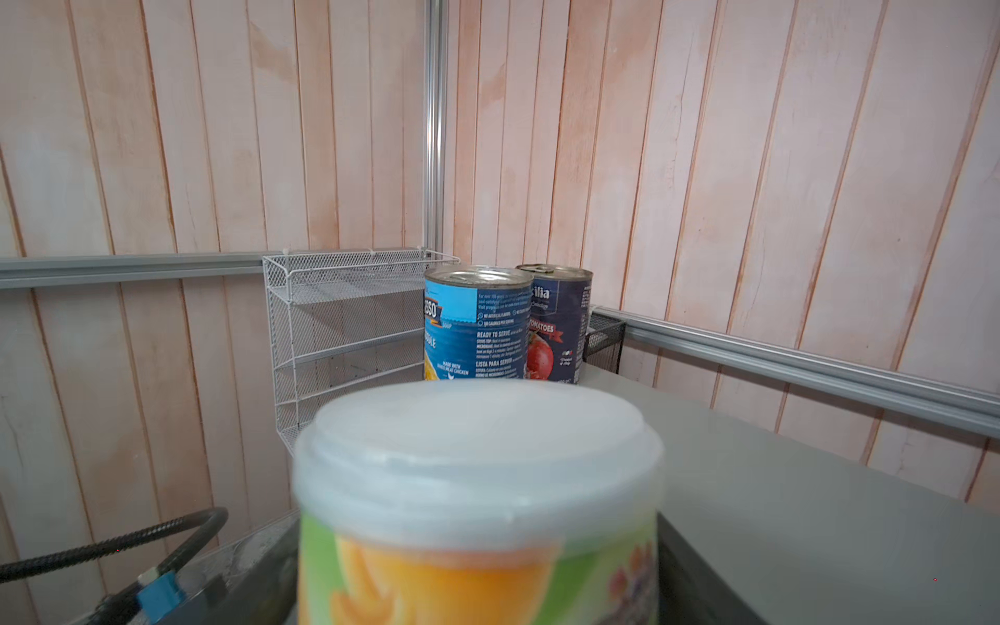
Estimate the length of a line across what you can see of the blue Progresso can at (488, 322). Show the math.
True size: about 7.4 cm
Opposite edges: (425, 322), (528, 322)
Apparent size = 528 - 425 = 103 px
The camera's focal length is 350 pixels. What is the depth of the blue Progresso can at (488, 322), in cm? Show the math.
Distance from the camera = focal length * true size / apparent size = 350 * 7.4 / 103 = 25.1 cm
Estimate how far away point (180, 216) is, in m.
0.50
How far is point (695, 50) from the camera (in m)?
0.44
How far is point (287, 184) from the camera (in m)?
0.59
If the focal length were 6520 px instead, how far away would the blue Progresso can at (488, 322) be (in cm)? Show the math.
Distance from the camera = focal length * true size / apparent size = 6520 * 7.4 / 103 = 468.4 cm
